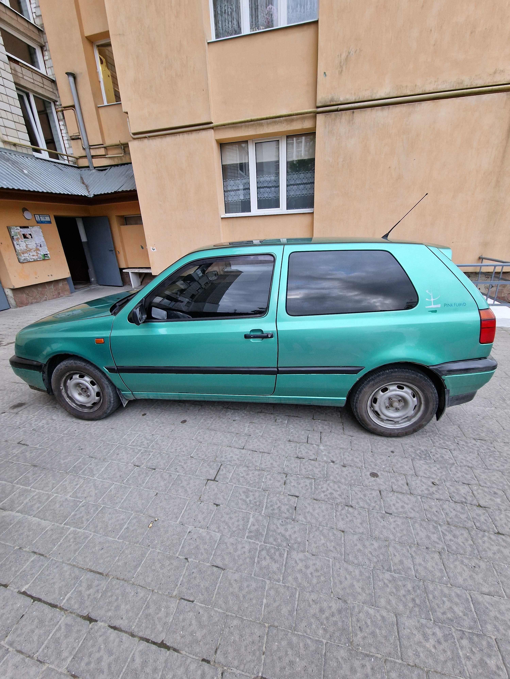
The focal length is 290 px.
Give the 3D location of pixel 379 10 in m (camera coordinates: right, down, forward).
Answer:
(2.16, -5.72, 5.08)

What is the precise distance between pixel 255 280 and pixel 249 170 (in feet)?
16.9

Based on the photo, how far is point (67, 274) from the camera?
9.26 m

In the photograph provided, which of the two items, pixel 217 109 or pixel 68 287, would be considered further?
pixel 68 287

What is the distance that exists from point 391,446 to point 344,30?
7.04 metres

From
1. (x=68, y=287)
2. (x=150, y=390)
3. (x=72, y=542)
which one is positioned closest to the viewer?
(x=72, y=542)

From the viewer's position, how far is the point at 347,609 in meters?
1.51

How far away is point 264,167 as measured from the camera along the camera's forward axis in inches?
256

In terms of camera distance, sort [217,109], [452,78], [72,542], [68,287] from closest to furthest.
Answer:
[72,542] < [452,78] < [217,109] < [68,287]

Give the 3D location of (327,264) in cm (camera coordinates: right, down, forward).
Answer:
(62, -63, 248)

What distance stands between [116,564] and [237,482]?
35.4 inches

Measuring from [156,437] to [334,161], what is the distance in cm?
604

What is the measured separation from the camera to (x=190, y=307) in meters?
2.68

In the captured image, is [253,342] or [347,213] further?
[347,213]

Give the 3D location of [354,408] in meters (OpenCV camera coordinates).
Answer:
(0.91, 0.63, 2.67)

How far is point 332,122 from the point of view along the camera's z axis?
571cm

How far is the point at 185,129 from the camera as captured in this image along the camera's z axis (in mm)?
6371

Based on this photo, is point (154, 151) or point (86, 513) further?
point (154, 151)

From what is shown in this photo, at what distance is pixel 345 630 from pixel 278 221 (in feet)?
21.8

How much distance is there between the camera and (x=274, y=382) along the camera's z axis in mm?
2648

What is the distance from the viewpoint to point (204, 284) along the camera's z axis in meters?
2.73

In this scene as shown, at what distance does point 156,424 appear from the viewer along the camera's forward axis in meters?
2.98

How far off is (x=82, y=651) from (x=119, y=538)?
0.54 meters
